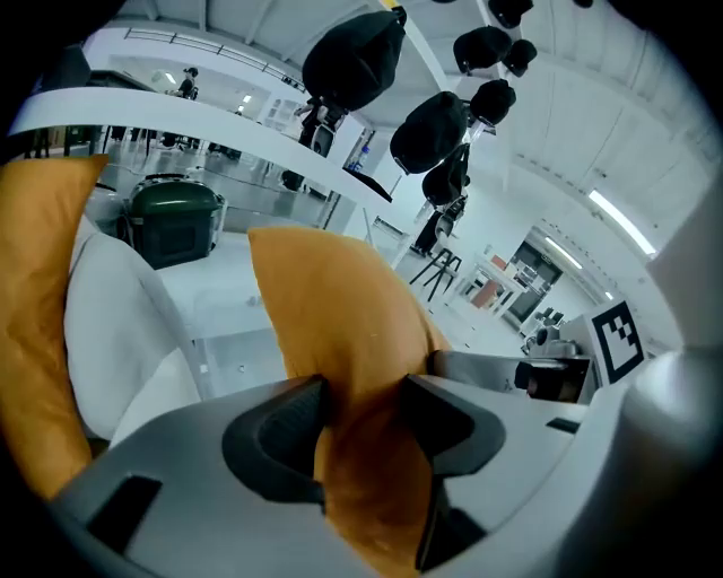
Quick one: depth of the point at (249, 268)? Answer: 58.0 cm
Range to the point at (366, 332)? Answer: 9.7 cm
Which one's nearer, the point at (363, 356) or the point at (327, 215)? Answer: the point at (363, 356)
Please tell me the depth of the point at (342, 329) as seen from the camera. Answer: 9.7 cm
